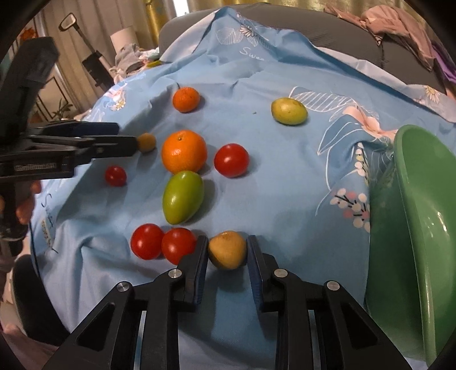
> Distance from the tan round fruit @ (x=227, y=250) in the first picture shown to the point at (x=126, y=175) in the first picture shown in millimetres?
~160 mm
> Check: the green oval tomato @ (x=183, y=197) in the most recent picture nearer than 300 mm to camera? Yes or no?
yes
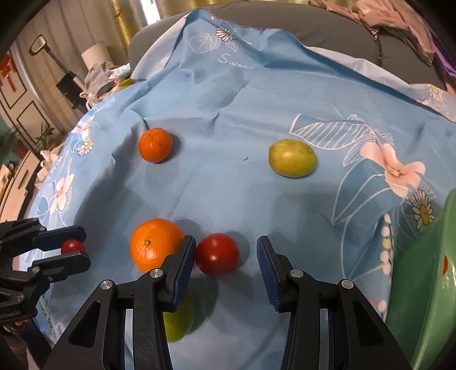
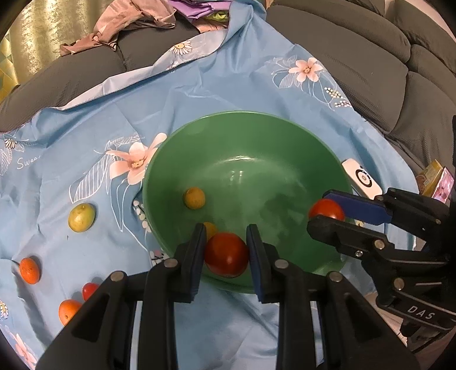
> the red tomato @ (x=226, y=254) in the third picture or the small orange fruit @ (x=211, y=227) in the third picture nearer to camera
the red tomato
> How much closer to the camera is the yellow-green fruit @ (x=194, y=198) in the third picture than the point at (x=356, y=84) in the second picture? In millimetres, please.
45 mm
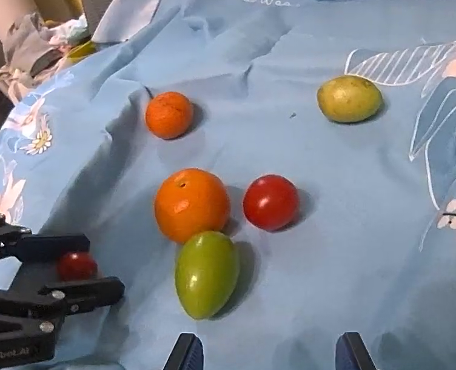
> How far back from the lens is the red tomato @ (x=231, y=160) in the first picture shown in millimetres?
~151 mm
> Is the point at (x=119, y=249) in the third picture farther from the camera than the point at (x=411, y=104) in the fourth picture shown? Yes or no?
no
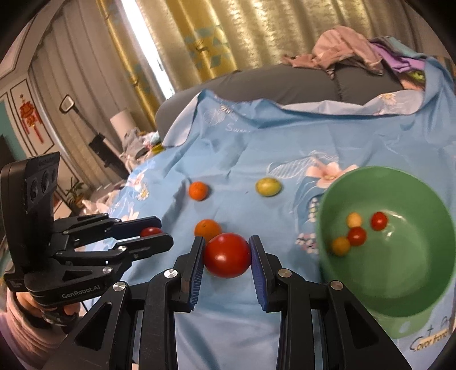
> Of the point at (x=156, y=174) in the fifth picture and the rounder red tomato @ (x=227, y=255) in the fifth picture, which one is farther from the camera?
the point at (x=156, y=174) in the fifth picture
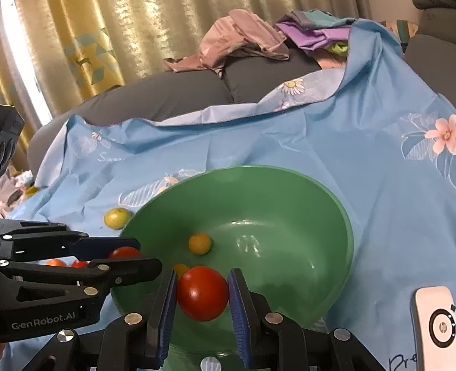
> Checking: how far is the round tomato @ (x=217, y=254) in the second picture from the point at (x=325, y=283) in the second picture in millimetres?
~69 mm
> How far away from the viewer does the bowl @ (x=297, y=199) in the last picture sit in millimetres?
~234 mm
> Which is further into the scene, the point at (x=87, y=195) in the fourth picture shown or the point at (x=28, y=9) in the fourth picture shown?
the point at (x=28, y=9) in the fourth picture shown
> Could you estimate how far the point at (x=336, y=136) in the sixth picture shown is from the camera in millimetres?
~468 mm
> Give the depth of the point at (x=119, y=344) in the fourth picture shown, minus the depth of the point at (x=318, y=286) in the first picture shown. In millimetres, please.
127 mm
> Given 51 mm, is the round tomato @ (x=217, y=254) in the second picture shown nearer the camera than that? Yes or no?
no
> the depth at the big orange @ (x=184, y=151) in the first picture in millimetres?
~150 mm
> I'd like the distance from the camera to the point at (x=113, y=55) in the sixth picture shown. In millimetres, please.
~903 mm
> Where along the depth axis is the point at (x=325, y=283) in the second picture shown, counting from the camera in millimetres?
~71 mm
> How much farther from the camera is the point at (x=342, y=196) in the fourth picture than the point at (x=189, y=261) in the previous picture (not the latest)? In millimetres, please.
129 mm
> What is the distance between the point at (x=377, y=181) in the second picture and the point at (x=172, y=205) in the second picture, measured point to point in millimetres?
~189 mm
